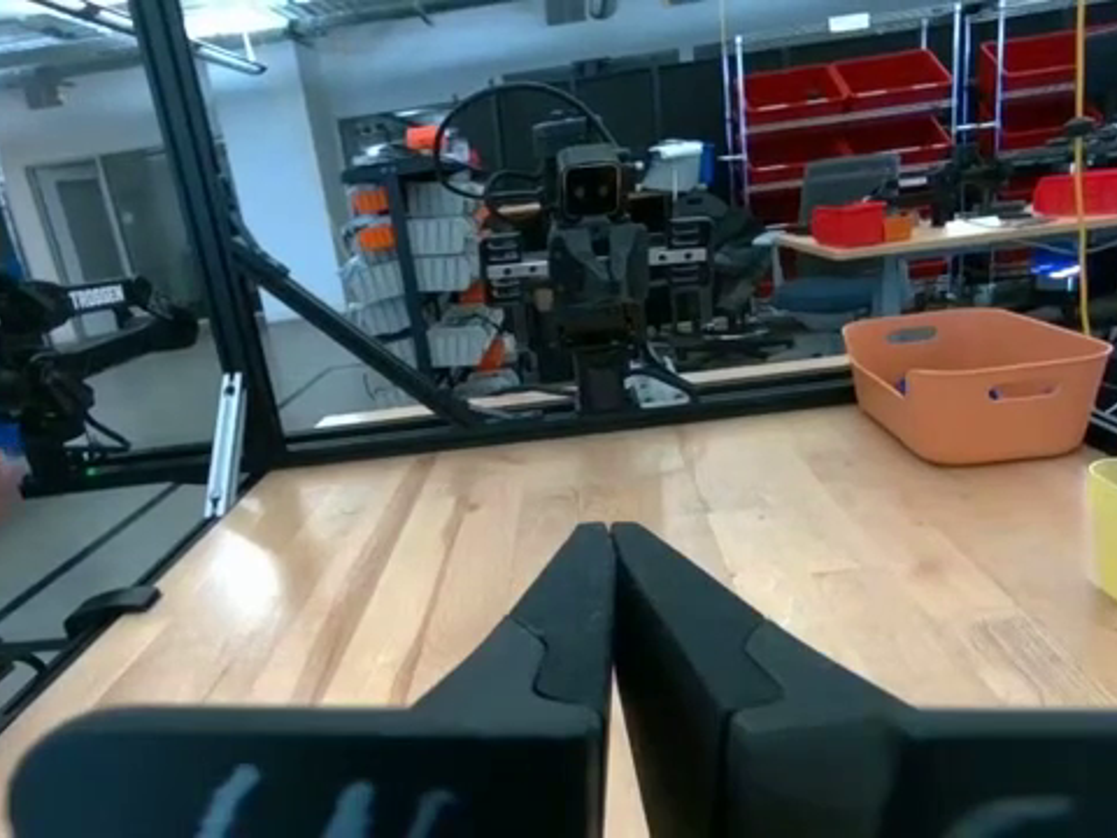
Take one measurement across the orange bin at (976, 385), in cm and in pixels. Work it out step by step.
Physical size: about 18.3 cm
Opposite edges: (855, 386), (1099, 386)
Size in the image = 1099 - 855 = 244 px
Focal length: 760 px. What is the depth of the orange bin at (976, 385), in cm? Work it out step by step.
Depth = focal length * physical size / size in the image = 760 * 18.3 / 244 = 57.0 cm
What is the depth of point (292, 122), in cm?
484.3
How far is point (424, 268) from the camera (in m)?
3.13
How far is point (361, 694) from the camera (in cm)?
40.0
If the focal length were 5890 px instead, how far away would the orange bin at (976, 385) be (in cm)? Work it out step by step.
Depth = focal length * physical size / size in the image = 5890 * 18.3 / 244 = 441.8 cm
